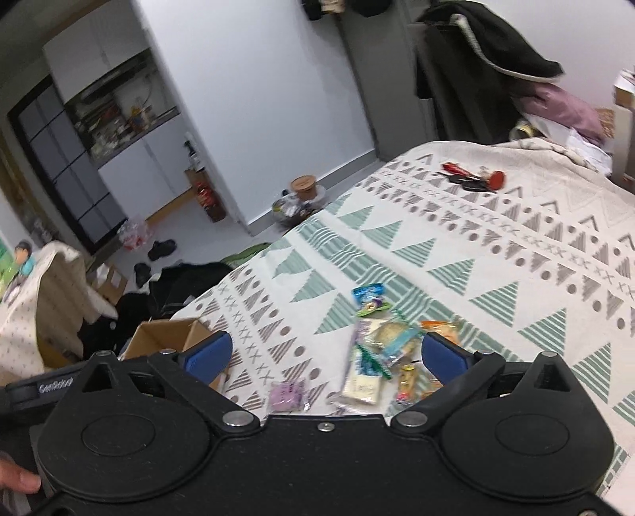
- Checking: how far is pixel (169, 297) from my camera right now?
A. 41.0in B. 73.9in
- A
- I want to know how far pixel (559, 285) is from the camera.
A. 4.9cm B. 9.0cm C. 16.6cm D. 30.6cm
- D
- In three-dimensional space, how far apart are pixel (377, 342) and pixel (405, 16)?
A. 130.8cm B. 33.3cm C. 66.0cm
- A
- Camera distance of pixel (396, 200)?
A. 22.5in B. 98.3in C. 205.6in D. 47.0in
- A
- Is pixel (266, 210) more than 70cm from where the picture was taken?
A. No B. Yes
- B
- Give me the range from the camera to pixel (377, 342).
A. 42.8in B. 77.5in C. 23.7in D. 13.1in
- D
